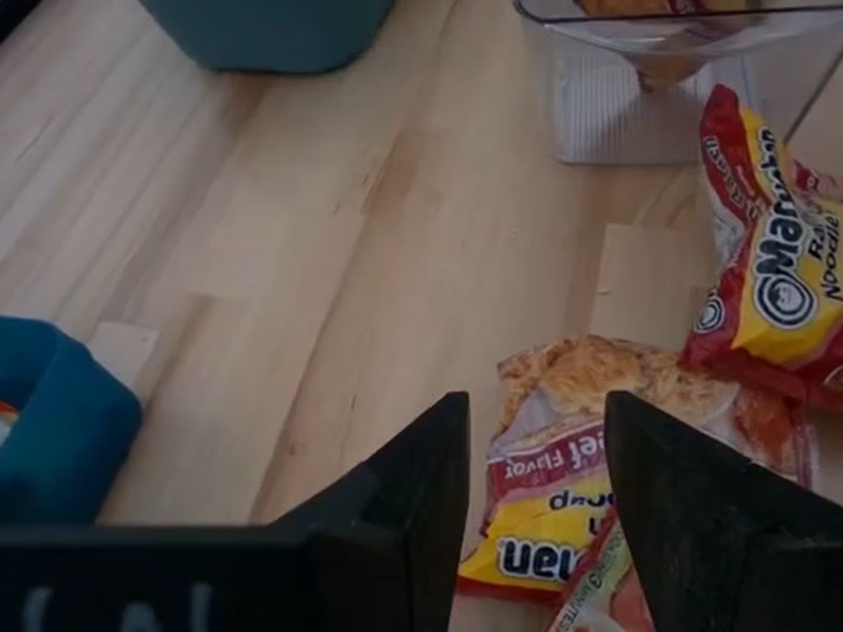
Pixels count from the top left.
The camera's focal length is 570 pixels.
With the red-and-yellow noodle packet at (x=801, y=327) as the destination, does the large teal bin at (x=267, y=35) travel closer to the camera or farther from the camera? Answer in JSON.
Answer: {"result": "closer"}
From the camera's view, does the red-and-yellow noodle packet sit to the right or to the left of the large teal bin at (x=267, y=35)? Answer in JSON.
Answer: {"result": "right"}
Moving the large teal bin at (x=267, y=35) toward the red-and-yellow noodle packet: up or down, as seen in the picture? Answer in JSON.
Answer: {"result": "down"}
